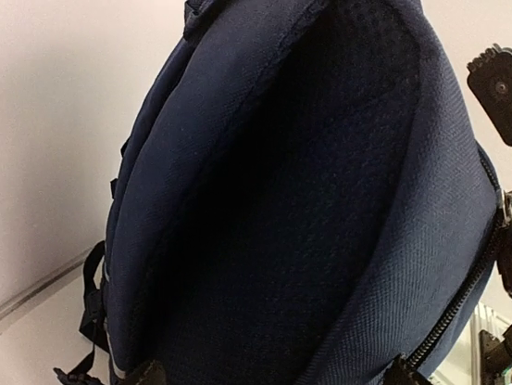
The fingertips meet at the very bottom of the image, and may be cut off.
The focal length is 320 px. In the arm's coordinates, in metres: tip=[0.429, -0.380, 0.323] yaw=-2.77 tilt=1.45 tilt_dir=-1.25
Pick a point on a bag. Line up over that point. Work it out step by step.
Bag: pixel (306, 287)
Where the gripper would land: (280, 375)
Offset right in the picture ≈ -0.005 m (measured parallel to the ground, though from here the point appears right of the landing spot)
Offset up in the picture ≈ 0.009 m
Picture right, in the arm's axes = (cos(yaw), sin(yaw)) = (cos(-2.77), sin(-2.77)) = (-0.932, -0.363)
Picture up, in the arm's axes = (-sin(yaw), cos(yaw)) = (0.363, -0.932)
Move = offset right · picture right + offset up · picture up = -0.005 · (-0.932, -0.363) + 0.009 · (0.363, -0.932) = (0.008, -0.007) m
Target = tip + move = (0.429, -0.380) + (0.008, -0.007) = (0.437, -0.387) m
Distance to move = √(0.008² + (-0.007)²) = 0.011 m
Lined up to begin with (within 0.02 m)? 0.011 < 0.02, so yes
